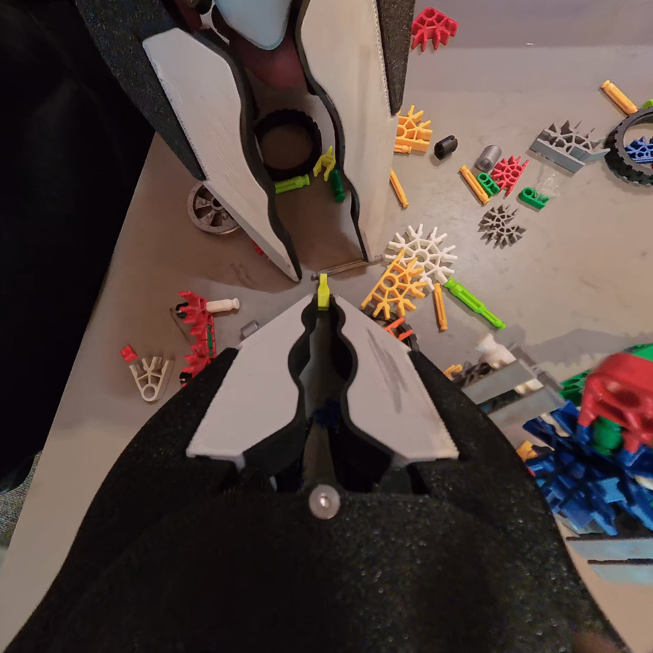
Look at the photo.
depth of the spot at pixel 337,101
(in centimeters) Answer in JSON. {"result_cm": 9.7}
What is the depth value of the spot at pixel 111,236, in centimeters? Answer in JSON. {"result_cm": 17.0}
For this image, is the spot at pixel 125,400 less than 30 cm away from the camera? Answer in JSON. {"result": true}
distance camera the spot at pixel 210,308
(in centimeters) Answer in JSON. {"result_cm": 15.3}
